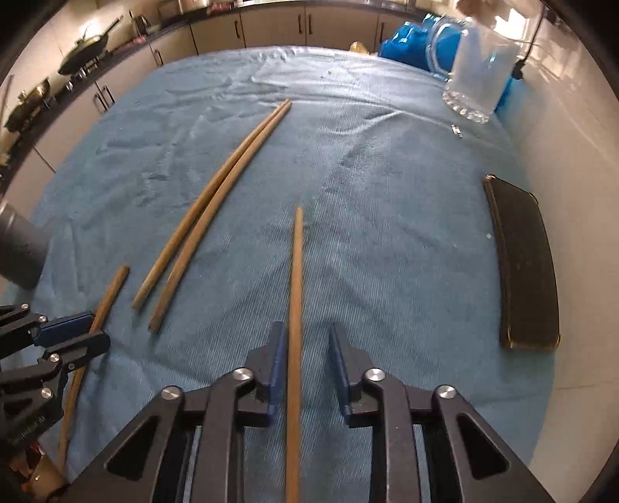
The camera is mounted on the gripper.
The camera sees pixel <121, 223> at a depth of 0.162 m.
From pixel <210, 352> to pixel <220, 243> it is 0.071 m.
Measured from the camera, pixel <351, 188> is 0.167 m away.
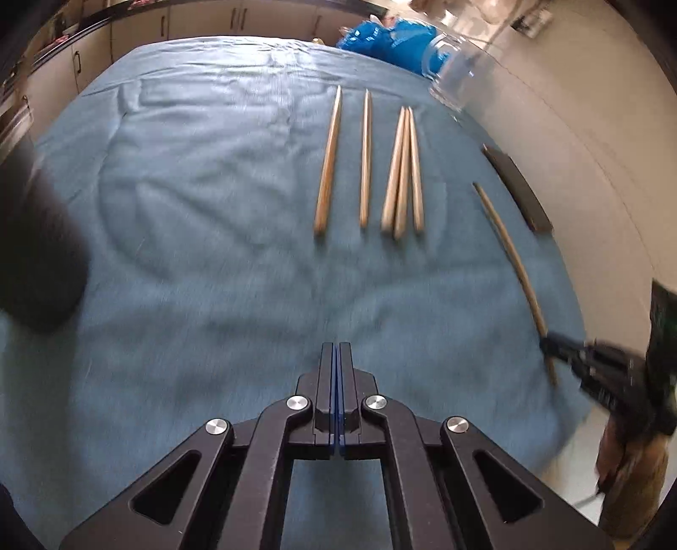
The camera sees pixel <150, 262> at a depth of 0.115 m.
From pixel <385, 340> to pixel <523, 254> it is 0.221 m.
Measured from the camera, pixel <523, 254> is 0.241 m away.
